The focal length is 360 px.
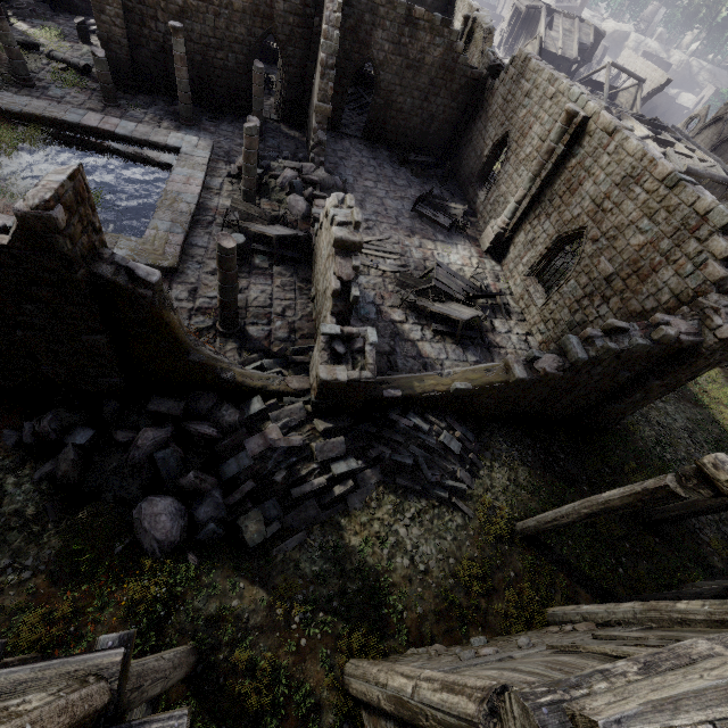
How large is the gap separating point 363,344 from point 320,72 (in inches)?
563

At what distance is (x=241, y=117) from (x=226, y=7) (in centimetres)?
455

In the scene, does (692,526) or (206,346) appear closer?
(206,346)

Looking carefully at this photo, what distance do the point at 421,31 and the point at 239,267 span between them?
1687 centimetres

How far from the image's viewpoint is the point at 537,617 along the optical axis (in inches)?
336

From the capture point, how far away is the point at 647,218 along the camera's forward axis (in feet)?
37.3

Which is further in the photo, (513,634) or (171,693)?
(513,634)

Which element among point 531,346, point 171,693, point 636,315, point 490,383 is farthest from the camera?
point 531,346

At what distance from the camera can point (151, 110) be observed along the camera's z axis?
61.6 ft

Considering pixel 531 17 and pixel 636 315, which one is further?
pixel 531 17

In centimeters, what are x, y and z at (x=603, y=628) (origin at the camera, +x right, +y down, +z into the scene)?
(456, 504, 694)

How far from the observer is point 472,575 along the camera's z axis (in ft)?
29.3

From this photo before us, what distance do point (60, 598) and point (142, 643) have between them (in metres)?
1.69

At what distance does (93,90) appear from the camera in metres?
18.4

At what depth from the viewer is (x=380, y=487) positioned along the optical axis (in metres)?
9.71

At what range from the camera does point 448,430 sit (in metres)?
11.0

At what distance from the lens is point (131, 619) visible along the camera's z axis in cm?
659

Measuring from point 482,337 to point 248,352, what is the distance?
29.3ft

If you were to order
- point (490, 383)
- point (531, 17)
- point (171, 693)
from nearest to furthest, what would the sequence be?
point (171, 693) → point (490, 383) → point (531, 17)

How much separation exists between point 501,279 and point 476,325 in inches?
168

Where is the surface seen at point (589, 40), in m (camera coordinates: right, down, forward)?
(29.25, -41.92, 47.16)

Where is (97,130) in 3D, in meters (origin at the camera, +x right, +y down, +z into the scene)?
(-11.78, -10.33, 16.08)

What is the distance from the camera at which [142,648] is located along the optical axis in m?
6.38
